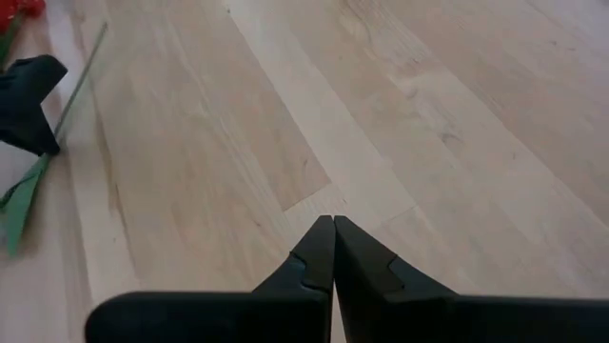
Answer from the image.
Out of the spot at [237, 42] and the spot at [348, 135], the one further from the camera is the spot at [237, 42].
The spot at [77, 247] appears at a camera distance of 0.294m.
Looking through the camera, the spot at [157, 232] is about 0.279m away.
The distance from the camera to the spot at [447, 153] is 0.245m.
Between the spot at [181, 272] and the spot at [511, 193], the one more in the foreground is the spot at [511, 193].
